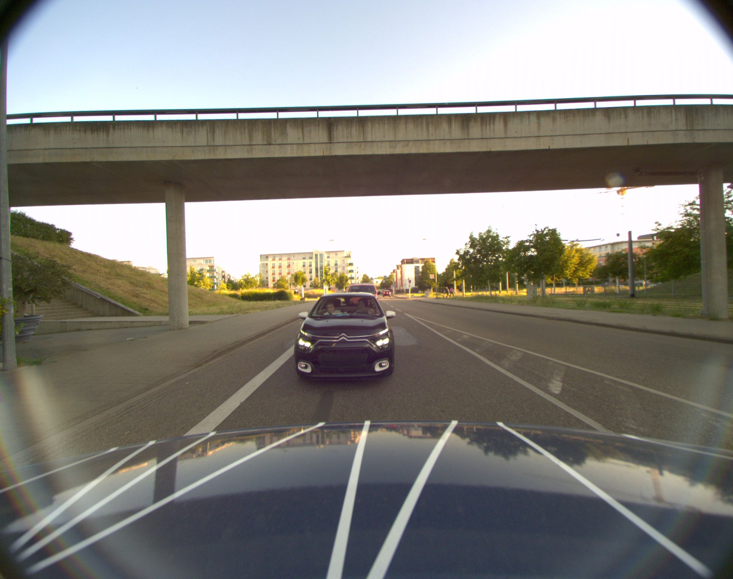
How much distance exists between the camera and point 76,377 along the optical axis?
499cm

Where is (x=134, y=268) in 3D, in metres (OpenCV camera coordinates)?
(-21.16, -2.15, 23.30)

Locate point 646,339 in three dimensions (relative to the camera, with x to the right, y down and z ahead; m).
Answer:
(8.47, 1.44, 7.83)

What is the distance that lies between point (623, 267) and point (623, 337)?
29.9m

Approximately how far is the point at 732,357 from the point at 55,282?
1878 centimetres

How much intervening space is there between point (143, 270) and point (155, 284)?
4.09 meters

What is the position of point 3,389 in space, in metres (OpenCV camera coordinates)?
(-6.19, 1.65, 4.37)

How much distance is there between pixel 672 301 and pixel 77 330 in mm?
37459

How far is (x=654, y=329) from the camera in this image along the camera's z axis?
893 centimetres

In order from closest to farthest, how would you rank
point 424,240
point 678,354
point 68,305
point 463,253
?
point 678,354
point 68,305
point 463,253
point 424,240

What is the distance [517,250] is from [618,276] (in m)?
18.7

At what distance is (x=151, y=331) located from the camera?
1060 cm

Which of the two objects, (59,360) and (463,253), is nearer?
(59,360)

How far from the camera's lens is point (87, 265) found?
60.5 feet

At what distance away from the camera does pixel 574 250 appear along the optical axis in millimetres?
42811

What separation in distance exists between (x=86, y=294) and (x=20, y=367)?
41.6 feet

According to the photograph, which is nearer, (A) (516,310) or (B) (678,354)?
(B) (678,354)

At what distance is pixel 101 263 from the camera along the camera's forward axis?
67.1ft

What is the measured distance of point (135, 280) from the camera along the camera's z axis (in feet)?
67.7

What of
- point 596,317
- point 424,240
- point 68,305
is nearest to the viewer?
point 596,317

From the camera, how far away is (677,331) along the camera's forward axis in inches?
335

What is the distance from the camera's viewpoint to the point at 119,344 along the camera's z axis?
7930 mm

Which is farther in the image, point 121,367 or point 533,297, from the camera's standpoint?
point 533,297
